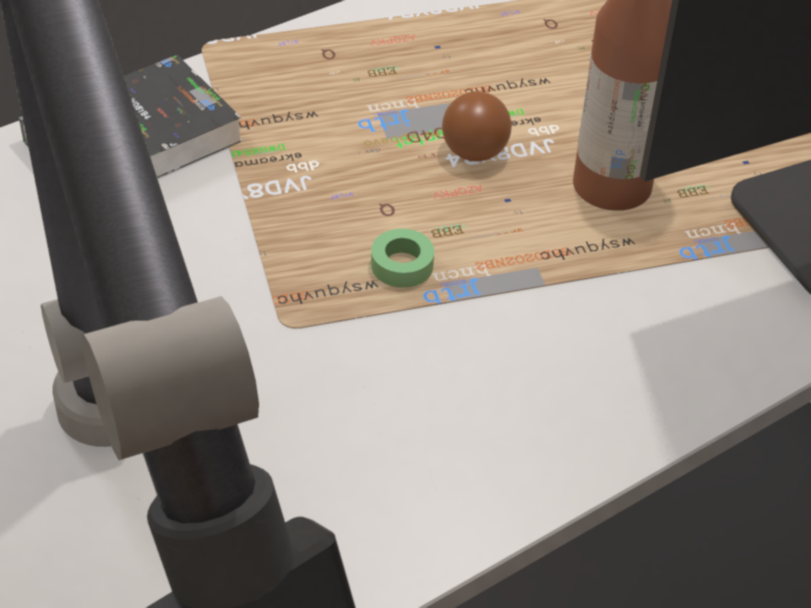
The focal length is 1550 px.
Can you estimate how far point (73, 427) is from the ball located at (476, 126)?
Options: 1.33 m | 0.47 m | 0.79 m
-> 0.47 m
Could you check which is nearer to the camera, point (707, 278) or point (112, 346)?
Options: point (112, 346) | point (707, 278)
-> point (112, 346)
Point (194, 462) from point (707, 278), distance?
Options: 0.75 m | 0.34 m
-> 0.75 m
does the ball located at (476, 126) exceed 0.66 m in distance from the camera
Options: Yes | No
-> Yes
Of point (427, 352) and point (194, 462), which one is farther from the camera?
Options: point (427, 352) | point (194, 462)
-> point (427, 352)
Point (150, 100) nearer to the lens than point (330, 564)?
Options: Yes | No
-> No
